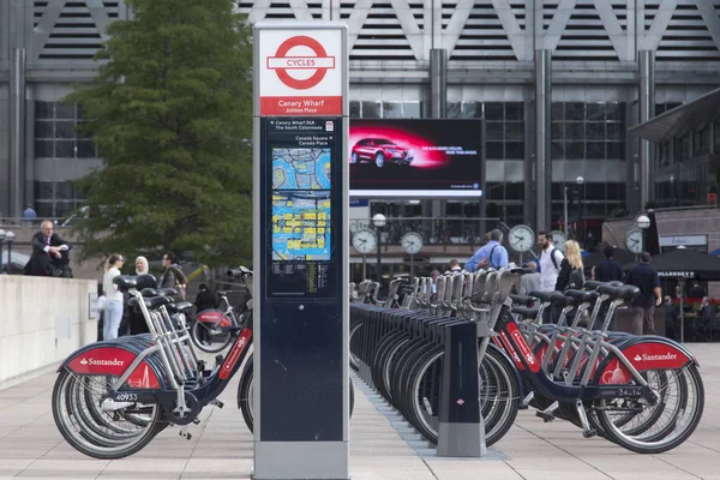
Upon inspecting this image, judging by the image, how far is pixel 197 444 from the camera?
32.9 feet

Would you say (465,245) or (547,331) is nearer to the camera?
(547,331)

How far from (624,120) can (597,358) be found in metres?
58.4

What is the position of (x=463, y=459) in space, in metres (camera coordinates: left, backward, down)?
(-0.69, -8.91, 1.46)

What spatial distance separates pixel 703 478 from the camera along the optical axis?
8203mm

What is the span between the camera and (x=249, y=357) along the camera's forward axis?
31.4ft

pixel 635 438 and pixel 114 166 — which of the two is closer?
pixel 635 438

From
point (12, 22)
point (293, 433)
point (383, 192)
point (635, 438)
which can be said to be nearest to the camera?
point (293, 433)

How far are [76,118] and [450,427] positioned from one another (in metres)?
59.0

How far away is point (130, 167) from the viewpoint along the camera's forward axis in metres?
36.8

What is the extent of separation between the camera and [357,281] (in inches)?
2205

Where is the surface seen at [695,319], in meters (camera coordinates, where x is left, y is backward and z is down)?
(-8.07, -32.12, 1.92)

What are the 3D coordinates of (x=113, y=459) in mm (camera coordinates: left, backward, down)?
(1667, -9023, 1480)

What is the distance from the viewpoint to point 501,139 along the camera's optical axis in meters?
66.6

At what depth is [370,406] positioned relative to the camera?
532 inches

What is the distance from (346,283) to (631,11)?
61.0 metres

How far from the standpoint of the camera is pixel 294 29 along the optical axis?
7816 millimetres

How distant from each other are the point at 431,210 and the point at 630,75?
12004mm

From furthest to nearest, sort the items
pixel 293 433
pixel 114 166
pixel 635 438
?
pixel 114 166 → pixel 635 438 → pixel 293 433

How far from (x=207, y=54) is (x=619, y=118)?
108ft

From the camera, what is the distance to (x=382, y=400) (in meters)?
14.3

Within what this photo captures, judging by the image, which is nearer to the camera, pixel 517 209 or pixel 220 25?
pixel 220 25

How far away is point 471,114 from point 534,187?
4.81m
